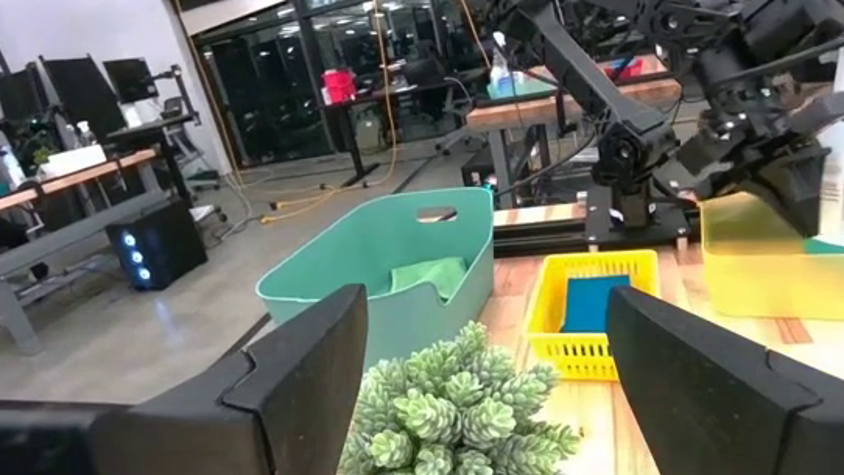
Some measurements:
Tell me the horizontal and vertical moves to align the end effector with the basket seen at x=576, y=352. right 9.8 cm and down 19.3 cm
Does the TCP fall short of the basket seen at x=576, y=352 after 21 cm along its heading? yep
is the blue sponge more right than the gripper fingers yep
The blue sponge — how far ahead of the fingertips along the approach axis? 35.3 cm
